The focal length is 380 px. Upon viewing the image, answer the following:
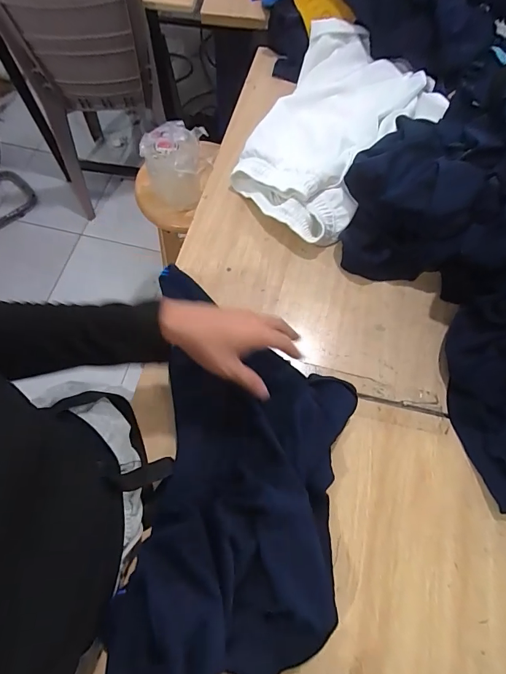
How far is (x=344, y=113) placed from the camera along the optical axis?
0.755m

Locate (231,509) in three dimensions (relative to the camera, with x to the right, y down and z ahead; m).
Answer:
(-0.025, 0.203, 0.451)

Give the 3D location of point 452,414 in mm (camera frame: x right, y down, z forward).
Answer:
(292, 113, 561)

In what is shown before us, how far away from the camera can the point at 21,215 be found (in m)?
1.759

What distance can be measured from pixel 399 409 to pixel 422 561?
19.5cm

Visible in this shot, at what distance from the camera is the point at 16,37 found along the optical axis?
43.70 inches

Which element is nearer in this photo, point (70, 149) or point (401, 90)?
point (401, 90)

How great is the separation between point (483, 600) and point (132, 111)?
234.4 cm

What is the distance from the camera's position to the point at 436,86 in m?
0.804

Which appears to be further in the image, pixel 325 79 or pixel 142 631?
pixel 325 79

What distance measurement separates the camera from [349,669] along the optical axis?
0.438m

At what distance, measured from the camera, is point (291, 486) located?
1.505 feet

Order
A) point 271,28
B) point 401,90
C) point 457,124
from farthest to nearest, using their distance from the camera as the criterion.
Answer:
point 271,28 → point 401,90 → point 457,124

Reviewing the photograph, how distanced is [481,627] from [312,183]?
65.5cm

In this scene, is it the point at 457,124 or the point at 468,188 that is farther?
the point at 457,124

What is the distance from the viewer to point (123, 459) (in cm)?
47.4

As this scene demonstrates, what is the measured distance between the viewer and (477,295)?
0.572 m

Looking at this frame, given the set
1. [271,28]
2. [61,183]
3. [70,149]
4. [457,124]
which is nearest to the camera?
[457,124]

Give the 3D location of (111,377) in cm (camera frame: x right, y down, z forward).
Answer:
(-19.9, 5.7, 53.9)

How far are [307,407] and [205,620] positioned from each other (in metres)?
0.257

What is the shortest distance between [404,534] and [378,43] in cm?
93.6

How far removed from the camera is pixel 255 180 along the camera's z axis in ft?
2.267

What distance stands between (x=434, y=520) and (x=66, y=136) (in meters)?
1.825
